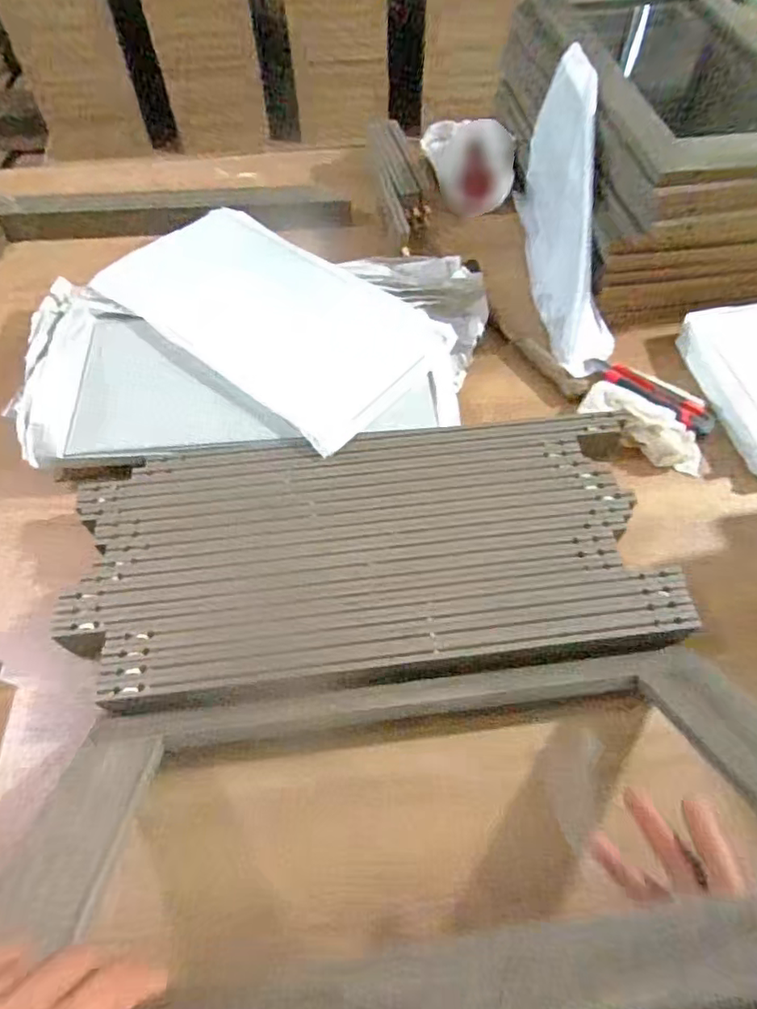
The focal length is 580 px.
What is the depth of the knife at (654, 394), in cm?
71.3
